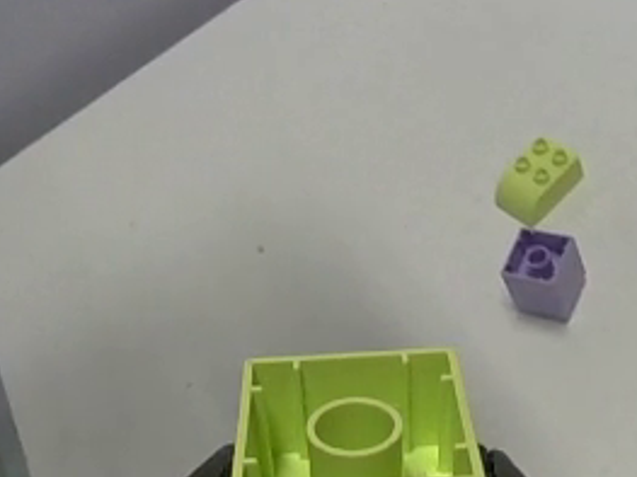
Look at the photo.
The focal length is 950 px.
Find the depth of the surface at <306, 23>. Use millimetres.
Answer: Roughly 774 mm
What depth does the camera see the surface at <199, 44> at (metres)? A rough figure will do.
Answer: Roughly 0.82 m
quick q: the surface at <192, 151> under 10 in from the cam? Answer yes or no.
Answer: No
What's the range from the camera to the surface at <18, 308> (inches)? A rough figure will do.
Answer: Roughly 29 in
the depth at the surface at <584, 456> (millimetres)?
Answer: Roughly 478 mm
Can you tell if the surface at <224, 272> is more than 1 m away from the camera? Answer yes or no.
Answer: No
